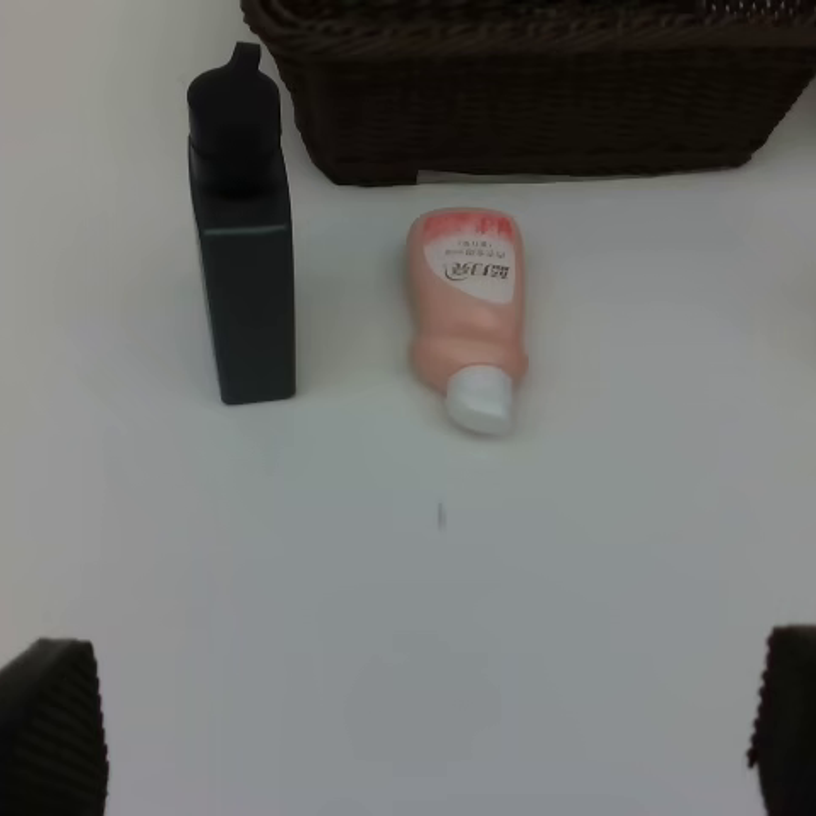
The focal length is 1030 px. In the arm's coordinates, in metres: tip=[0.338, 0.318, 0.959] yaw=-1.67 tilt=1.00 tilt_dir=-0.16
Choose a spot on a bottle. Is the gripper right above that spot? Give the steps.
Bottle: at (243, 255)
Spot straight below the gripper: below the image
Offset right in the image: about -0.042 m
Offset up in the image: about 0.215 m
Image right, in the arm's axes = (cos(yaw), sin(yaw)) = (cos(-1.67), sin(-1.67)) = (-0.099, -0.995)
Image up, in the arm's axes = (-sin(yaw), cos(yaw)) = (0.995, -0.099)
Move = offset right * image right + offset up * image up = -0.042 * (-0.099, -0.995) + 0.215 * (0.995, -0.099) = (0.218, 0.021) m
New position = tip + move = (0.338, 0.318) + (0.218, 0.021) = (0.556, 0.339) m
Distance to move = sqrt(0.218^2 + 0.021^2) = 0.219 m
Lined up (within 0.02 m)? 0.219 >= 0.02, so no
